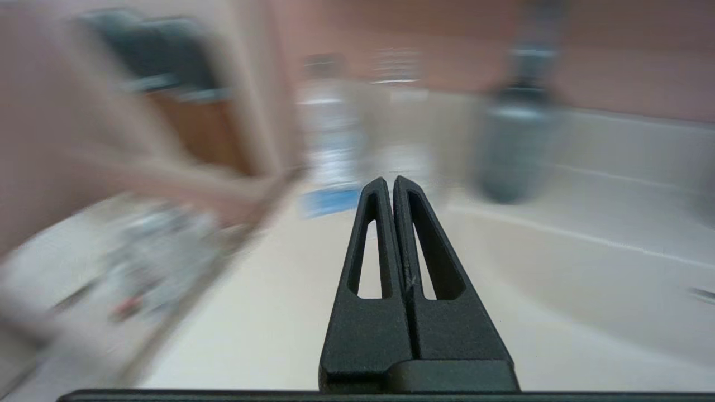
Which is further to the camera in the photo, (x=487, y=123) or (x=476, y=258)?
(x=476, y=258)

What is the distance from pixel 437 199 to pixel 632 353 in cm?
27.5

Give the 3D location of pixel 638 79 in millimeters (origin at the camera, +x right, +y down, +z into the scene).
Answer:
(287, -131, 368)

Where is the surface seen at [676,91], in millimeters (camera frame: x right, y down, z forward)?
(321, -117, 362)

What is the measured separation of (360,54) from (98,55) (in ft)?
1.61

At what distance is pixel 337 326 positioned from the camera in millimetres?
77

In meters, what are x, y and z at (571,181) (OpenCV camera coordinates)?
(0.255, -0.031, 0.432)

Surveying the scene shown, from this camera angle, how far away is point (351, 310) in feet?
0.27

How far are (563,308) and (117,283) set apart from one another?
817 millimetres

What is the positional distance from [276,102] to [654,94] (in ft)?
1.58

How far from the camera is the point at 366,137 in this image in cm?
52.9

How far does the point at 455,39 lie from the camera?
41.1 cm

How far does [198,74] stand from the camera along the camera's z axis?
1.823 ft

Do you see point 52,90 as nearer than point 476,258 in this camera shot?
No

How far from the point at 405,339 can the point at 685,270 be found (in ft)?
1.39

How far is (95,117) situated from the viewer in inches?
30.23

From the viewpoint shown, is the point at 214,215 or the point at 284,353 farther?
the point at 214,215

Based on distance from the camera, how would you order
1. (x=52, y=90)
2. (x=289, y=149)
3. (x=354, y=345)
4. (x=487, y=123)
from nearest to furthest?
(x=354, y=345) < (x=487, y=123) < (x=289, y=149) < (x=52, y=90)

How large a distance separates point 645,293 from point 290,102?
516 millimetres

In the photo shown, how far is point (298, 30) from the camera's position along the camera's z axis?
477mm

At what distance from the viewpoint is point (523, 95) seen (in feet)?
1.13

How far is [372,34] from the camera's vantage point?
0.44 meters

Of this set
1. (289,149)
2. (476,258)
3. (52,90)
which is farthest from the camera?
(52,90)
